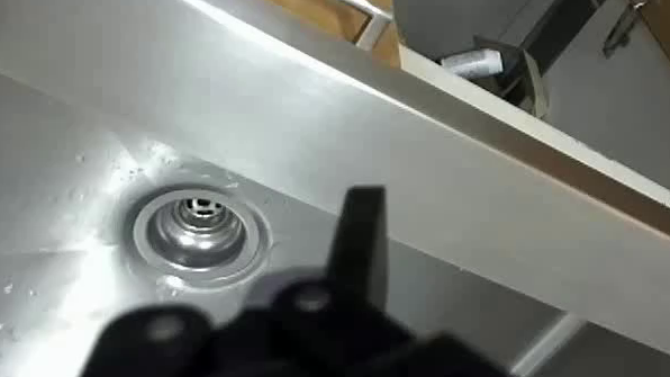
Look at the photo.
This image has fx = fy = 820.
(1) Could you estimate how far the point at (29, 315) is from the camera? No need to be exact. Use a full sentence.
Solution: The point at (29, 315) lies at roughly 83 cm from the camera.
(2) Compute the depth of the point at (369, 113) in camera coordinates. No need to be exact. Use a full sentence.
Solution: In this image, the depth of the point at (369, 113) is roughly 39 cm.
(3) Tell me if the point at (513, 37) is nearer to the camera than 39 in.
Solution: no
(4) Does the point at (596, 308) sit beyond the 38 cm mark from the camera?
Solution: yes
